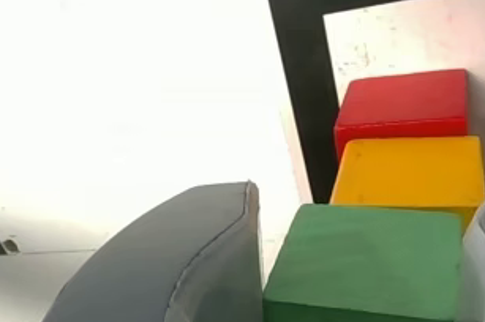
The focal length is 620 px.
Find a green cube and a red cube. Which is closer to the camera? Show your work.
Green cube: at (330, 316), depth ≈ 11.6 cm
Red cube: at (408, 103), depth ≈ 19.9 cm
Comparison: 11.6 < 19.9
Closer to the camera: green cube
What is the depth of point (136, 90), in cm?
24.9
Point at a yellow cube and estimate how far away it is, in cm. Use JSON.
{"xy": [436, 172], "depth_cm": 17.0}
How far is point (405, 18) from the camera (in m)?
0.208
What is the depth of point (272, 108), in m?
0.239
